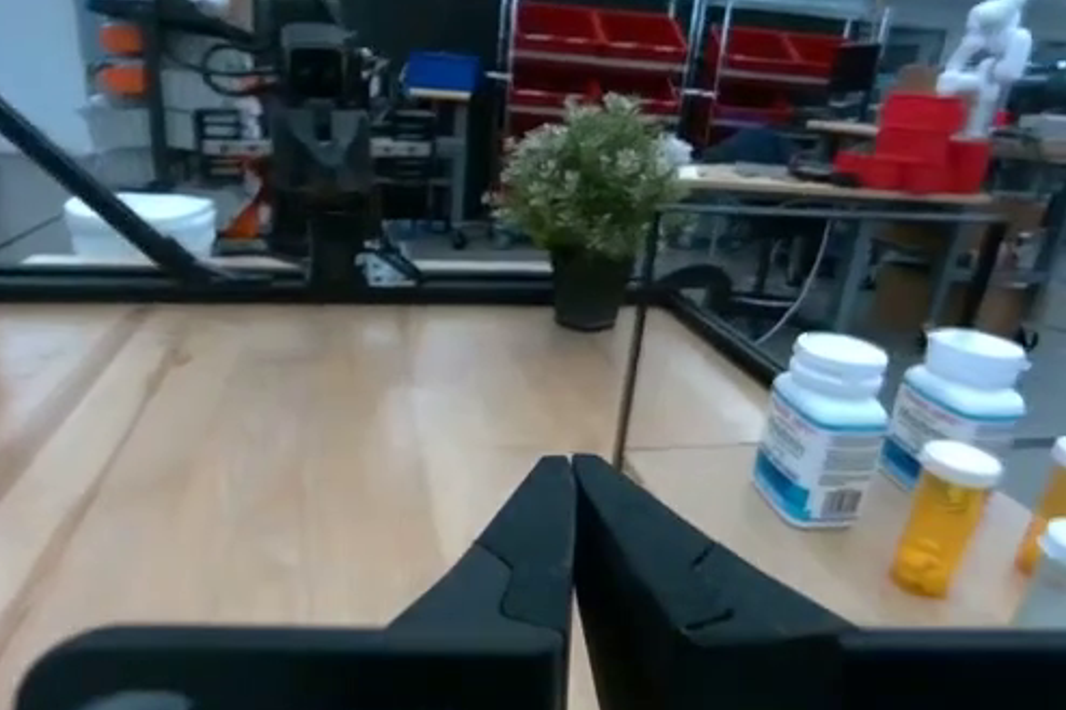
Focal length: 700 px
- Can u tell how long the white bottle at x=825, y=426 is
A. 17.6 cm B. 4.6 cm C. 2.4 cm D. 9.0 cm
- D
